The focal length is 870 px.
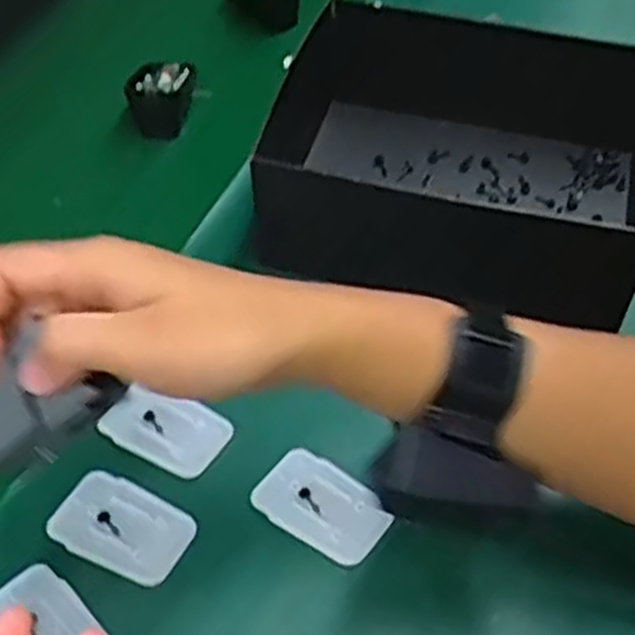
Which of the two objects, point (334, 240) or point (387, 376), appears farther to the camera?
point (334, 240)

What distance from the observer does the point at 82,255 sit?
13.50 inches

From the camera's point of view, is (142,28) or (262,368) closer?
(262,368)

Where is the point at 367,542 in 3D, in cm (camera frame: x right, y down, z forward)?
(2.5, 11.3, 42.8)

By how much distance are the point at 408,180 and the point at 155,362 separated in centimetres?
34.2

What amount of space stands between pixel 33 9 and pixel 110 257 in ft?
1.964

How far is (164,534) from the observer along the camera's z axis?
1.432 feet

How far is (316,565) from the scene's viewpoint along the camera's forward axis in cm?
42.7

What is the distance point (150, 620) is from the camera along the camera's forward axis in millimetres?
407

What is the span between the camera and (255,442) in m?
0.476

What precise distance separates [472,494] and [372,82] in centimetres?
39.3

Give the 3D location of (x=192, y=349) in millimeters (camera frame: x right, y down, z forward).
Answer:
(-46, 12, 327)

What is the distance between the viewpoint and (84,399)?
1.119 ft

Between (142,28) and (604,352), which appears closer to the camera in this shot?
(604,352)

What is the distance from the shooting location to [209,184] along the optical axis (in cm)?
64.2

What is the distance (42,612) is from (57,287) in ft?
0.552

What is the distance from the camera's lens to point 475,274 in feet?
1.603

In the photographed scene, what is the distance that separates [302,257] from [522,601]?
0.237 m

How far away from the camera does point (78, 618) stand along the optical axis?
407 mm

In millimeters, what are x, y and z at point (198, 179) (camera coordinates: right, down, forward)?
(-86, -99, 647)

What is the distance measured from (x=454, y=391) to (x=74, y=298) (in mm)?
156

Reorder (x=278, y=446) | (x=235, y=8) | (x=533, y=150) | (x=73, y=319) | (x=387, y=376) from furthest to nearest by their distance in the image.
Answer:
(x=235, y=8) → (x=533, y=150) → (x=278, y=446) → (x=387, y=376) → (x=73, y=319)

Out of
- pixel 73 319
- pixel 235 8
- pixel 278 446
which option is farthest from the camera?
pixel 235 8
